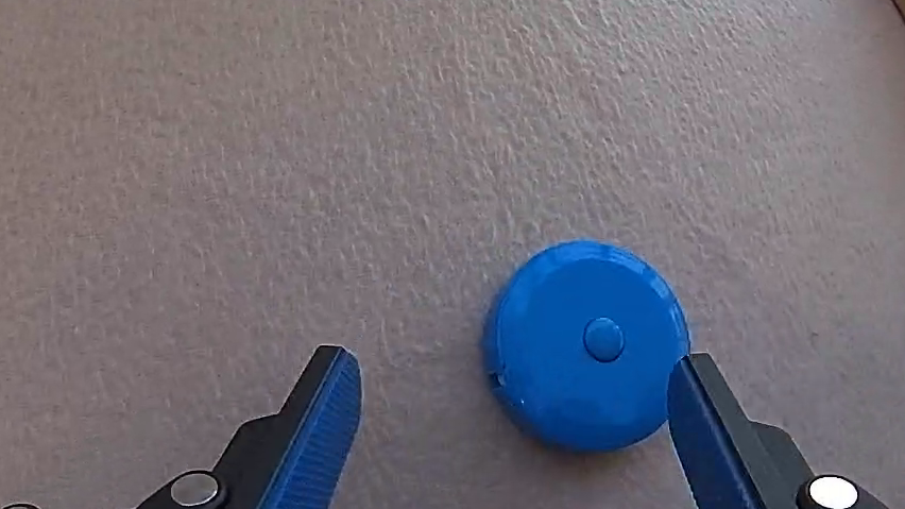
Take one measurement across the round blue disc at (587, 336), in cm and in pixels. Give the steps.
Actual size ≈ 4.8 cm
Endpoints: (552, 444), (616, 248)
Size in the image = sqrt((616 - 552)^2 + (444 - 248)^2) = 206 px
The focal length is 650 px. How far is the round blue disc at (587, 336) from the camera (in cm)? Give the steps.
Depth = focal length * actual size / size in the image = 650 * 4.8 / 206 = 15.1 cm
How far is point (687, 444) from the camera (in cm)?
10.1
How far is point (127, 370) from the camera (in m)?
0.117
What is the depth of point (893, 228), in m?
0.218
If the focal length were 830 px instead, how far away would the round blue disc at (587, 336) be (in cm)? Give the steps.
Depth = focal length * actual size / size in the image = 830 * 4.8 / 206 = 19.3 cm
